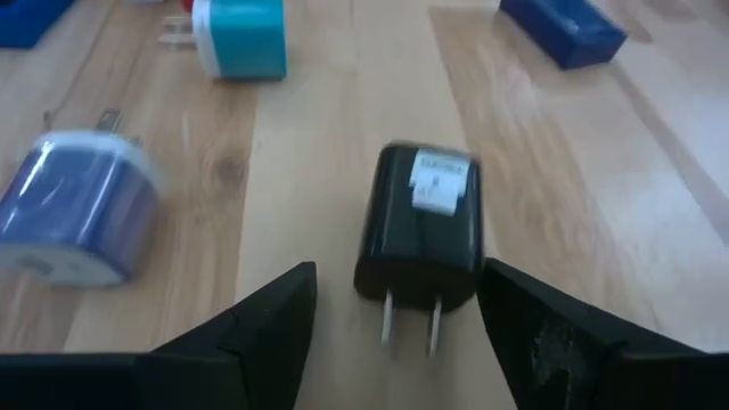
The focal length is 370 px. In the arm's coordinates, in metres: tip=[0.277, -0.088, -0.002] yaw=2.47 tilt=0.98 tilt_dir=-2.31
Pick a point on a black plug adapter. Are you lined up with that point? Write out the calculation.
Black plug adapter: at (420, 238)
Going straight down, the gripper lands at: (401, 272)
Error right in the image ≈ 0.002 m
Error up in the image ≈ -0.001 m
Image right, in the arm's axes = (cos(yaw), sin(yaw)) = (cos(2.47), sin(2.47)) = (-0.783, 0.622)
Image up, in the arm's axes = (-sin(yaw), cos(yaw)) = (-0.622, -0.783)
Move = error right × image right + error up × image up = 0.002 × (-0.783, 0.622) + (-0.001) × (-0.622, -0.783) = (-0.001, 0.002) m
New position = tip + move = (0.277, -0.088) + (-0.001, 0.002) = (0.276, -0.086) m
Length of the move = √((-0.001)² + 0.002²) = 0.002 m
Lined up (within 0.02 m)? 0.002 < 0.02, so yes
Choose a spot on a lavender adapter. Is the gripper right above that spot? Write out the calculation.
Lavender adapter: at (74, 211)
Going straight down, the gripper lands at: (401, 272)
Error right in the image ≈ -0.086 m
Error up in the image ≈ 0.005 m
Image right, in the arm's axes = (cos(yaw), sin(yaw)) = (cos(2.47), sin(2.47)) = (-0.783, 0.622)
Image up, in the arm's axes = (-sin(yaw), cos(yaw)) = (-0.622, -0.783)
Move = error right × image right + error up × image up = -0.086 × (-0.783, 0.622) + 0.005 × (-0.622, -0.783) = (0.064, -0.057) m
New position = tip + move = (0.277, -0.088) + (0.064, -0.057) = (0.341, -0.145) m
Length of the move = √(0.064² + (-0.057)²) = 0.086 m
Lined up (within 0.02 m)? 0.086 ≥ 0.02, so no
